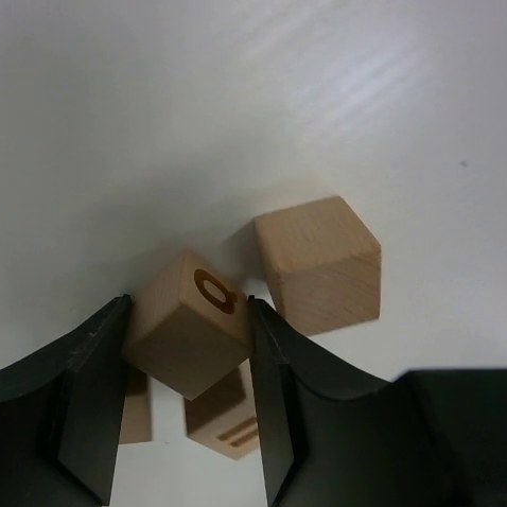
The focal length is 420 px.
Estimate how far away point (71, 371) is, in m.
0.082
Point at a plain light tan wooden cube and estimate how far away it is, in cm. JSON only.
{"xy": [320, 254], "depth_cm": 11.2}
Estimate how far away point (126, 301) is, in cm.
13.9
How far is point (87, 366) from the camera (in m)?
0.091
